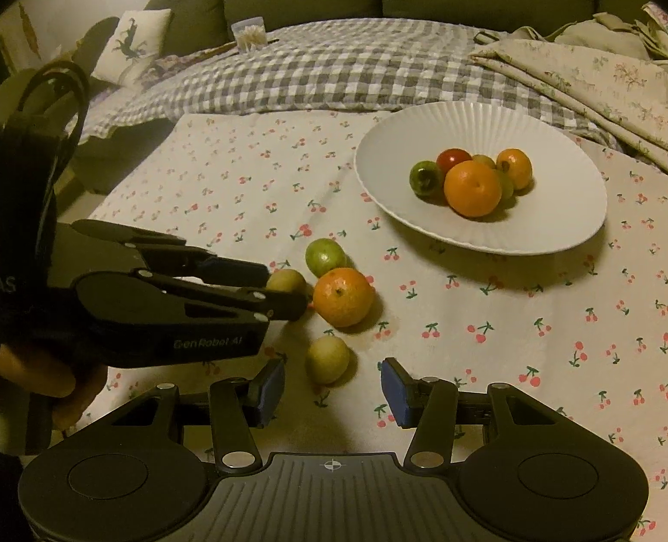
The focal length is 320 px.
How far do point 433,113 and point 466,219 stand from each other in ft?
0.468

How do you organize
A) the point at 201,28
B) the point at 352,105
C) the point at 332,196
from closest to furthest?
the point at 332,196 < the point at 352,105 < the point at 201,28

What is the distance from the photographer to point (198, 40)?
0.909m

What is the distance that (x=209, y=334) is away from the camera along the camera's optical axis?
0.124m

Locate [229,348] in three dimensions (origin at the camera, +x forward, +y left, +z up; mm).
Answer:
(135, 47, -34)

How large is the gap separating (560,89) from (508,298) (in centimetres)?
30.3

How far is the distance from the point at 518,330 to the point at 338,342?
0.373 ft

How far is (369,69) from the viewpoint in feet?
1.212

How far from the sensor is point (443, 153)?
243 mm

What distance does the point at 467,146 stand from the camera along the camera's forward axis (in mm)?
279

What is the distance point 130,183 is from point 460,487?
1.783 feet

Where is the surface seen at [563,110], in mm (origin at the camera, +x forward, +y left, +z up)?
(272, -269, 194)

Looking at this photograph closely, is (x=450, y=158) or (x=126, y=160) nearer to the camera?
(x=450, y=158)

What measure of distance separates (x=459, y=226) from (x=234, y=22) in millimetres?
1151

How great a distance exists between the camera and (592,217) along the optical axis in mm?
174

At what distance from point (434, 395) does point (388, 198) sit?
164mm

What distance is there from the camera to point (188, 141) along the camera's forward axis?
1.512 feet

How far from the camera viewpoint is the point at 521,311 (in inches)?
7.22

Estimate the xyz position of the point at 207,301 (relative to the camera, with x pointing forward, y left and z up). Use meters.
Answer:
(0.142, 0.059, -0.014)

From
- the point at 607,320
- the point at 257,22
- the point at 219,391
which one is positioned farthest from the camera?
the point at 257,22

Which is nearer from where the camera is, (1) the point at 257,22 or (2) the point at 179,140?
(2) the point at 179,140

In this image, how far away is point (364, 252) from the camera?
240 millimetres

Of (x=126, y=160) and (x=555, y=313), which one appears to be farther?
(x=126, y=160)
